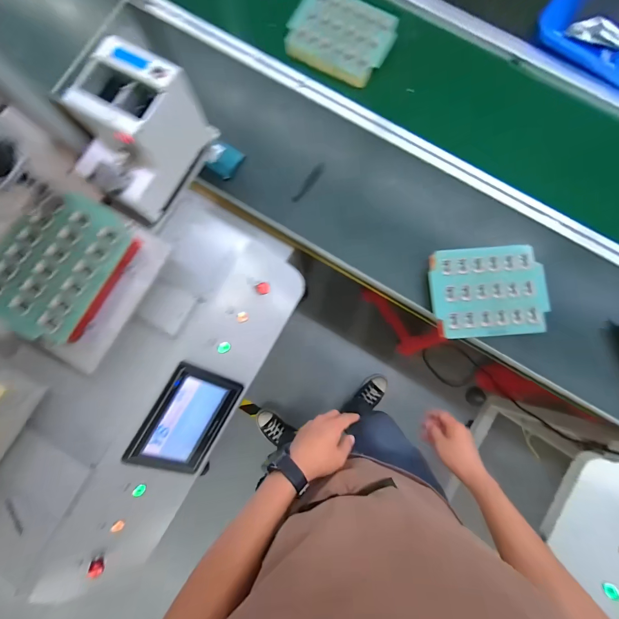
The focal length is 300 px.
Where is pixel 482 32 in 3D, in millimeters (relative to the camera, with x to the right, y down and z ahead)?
(421, -674, 721)

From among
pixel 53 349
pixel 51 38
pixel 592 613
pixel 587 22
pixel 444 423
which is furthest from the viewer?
pixel 51 38

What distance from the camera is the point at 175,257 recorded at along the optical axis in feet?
1.724

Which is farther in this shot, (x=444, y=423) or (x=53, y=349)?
(x=444, y=423)

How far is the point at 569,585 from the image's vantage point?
33.2 centimetres

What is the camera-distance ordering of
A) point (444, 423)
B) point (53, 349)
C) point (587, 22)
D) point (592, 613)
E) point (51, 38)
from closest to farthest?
point (592, 613) < point (53, 349) < point (444, 423) < point (587, 22) < point (51, 38)

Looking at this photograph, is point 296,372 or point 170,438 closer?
point 170,438

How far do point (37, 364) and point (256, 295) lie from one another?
364mm

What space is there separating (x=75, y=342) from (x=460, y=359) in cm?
130.9

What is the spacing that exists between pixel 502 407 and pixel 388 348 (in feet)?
1.550

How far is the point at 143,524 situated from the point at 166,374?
0.994ft

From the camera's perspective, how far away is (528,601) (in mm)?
225

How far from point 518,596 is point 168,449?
0.542 m

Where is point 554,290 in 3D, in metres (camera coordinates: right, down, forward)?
(0.558, -0.043, 0.674)

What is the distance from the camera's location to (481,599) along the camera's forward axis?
220 mm

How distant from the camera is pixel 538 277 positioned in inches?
23.21

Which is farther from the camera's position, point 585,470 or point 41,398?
point 585,470

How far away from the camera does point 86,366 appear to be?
0.467 meters

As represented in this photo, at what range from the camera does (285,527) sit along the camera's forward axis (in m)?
0.340

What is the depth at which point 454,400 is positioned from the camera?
1.306 metres

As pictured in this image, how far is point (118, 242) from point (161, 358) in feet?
0.665

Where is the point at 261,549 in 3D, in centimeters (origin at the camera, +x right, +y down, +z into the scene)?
(-5.5, 27.9, 34.4)

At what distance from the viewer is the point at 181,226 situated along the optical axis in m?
0.552
